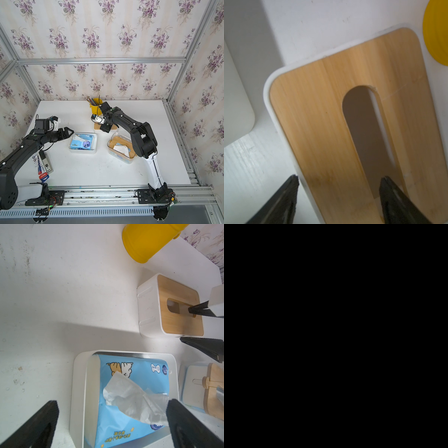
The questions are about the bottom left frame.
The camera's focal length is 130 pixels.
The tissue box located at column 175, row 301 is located 0.252 m from the end effector's fingertips.
